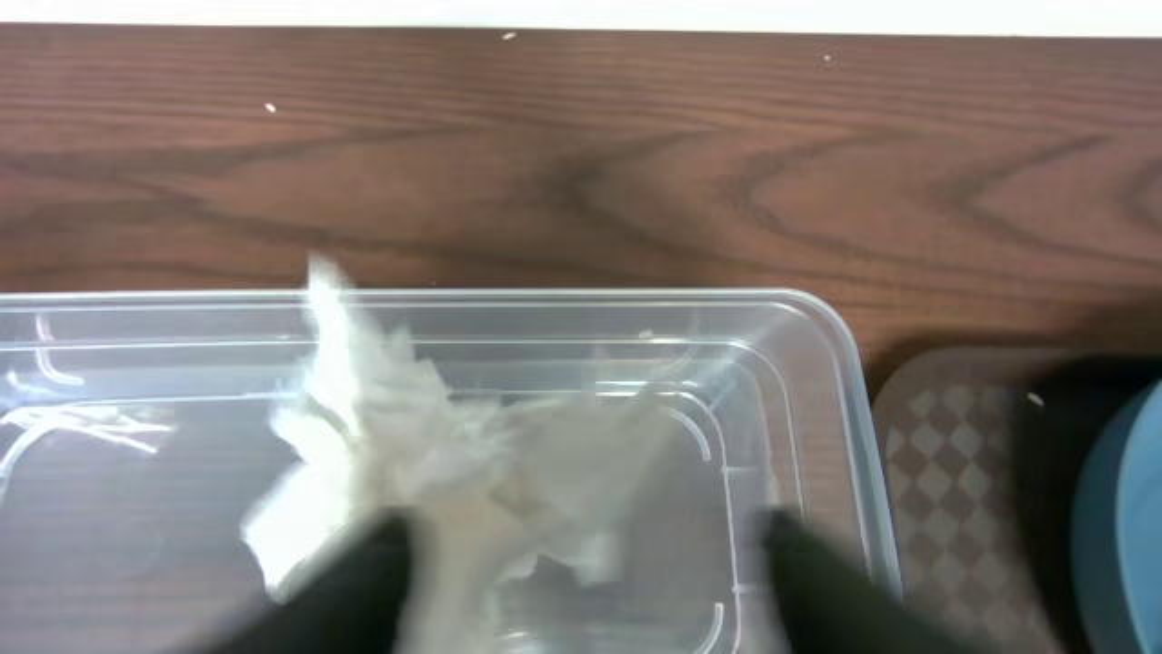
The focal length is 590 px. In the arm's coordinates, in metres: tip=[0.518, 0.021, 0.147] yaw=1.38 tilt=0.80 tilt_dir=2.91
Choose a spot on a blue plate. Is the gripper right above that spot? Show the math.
Blue plate: pixel (1119, 487)
Going straight down, the gripper lands at: (562, 537)
Error right in the picture ≈ 0.187 m
Error up in the picture ≈ 0.018 m
Picture right, in the arm's axes = (cos(yaw), sin(yaw)) = (cos(1.38), sin(1.38)) = (0.190, 0.982)
Picture up, in the arm's axes = (-sin(yaw), cos(yaw)) = (-0.982, 0.190)
Move = error right × picture right + error up × picture up = 0.187 × (0.190, 0.982) + 0.018 × (-0.982, 0.190) = (0.018, 0.187) m
Goal = tip + move = (0.518, 0.021) + (0.018, 0.187) = (0.536, 0.208) m
Distance to move = √(0.018² + 0.187²) = 0.188 m
Lined up (within 0.02 m)? 0.188 ≥ 0.02, so no
